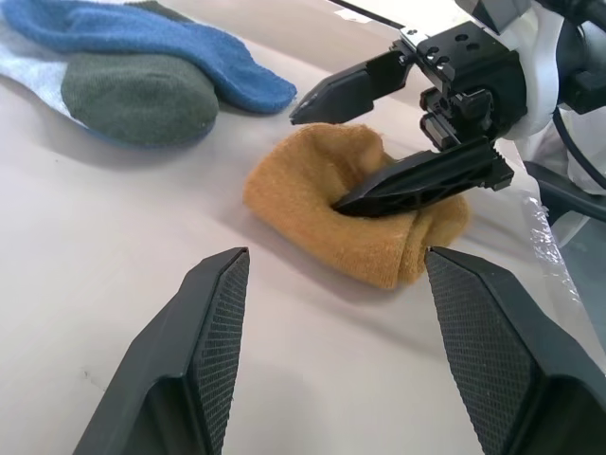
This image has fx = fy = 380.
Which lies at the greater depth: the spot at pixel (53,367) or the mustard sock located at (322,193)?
the mustard sock located at (322,193)

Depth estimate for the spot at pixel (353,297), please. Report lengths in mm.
Depth: 158 mm.

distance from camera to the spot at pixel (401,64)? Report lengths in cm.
The spot at pixel (401,64) sits about 20.8 cm away.

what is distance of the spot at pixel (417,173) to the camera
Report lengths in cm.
Estimated at 16.2 cm.

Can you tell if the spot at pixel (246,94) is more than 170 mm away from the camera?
Yep.

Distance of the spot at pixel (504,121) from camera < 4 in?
Nope.

